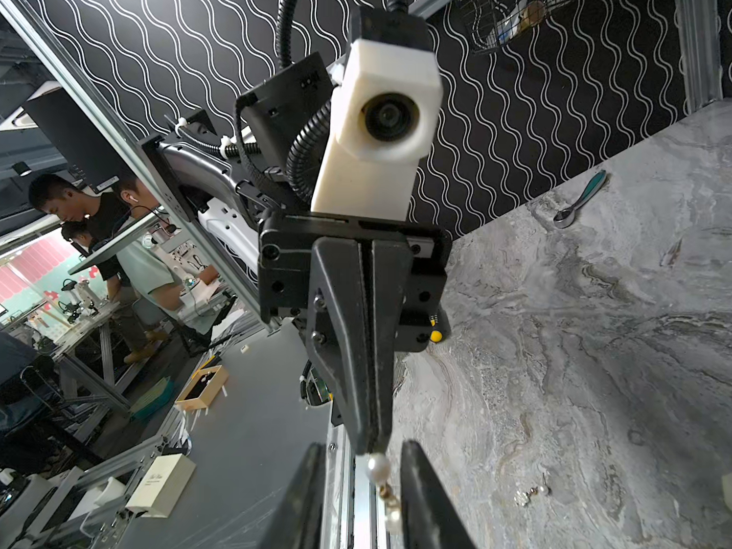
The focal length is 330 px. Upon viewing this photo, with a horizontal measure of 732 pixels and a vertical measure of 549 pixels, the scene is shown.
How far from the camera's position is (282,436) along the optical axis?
0.54 metres

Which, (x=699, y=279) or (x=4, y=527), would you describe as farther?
(x=4, y=527)

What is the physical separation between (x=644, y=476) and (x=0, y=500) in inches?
44.78

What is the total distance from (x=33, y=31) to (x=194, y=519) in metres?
0.82

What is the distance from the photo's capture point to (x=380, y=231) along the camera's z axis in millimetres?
174

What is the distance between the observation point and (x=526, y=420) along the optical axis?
1.154ft

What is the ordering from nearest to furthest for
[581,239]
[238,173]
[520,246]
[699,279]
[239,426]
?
[238,173] < [699,279] < [581,239] < [520,246] < [239,426]

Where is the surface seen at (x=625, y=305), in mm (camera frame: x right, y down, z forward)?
(309, 34, 391)

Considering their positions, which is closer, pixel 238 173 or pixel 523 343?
pixel 238 173

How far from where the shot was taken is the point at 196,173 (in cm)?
38.3

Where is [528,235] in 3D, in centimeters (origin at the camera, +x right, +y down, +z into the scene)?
(29.6, -6.6, 59.7)

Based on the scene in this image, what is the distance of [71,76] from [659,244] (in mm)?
998

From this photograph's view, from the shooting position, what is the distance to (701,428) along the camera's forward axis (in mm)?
271

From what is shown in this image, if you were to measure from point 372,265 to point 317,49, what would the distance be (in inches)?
24.06

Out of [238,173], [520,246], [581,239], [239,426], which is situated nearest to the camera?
[238,173]

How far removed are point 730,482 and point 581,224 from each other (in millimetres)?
396

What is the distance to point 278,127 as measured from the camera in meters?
0.22

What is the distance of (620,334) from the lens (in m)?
0.37

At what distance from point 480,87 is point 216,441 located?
2.715ft

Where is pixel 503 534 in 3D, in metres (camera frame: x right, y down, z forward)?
(0.121, 0.213, 0.289)

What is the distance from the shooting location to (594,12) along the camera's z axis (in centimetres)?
60.1

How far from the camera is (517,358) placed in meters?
0.41

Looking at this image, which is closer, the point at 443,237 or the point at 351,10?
the point at 443,237
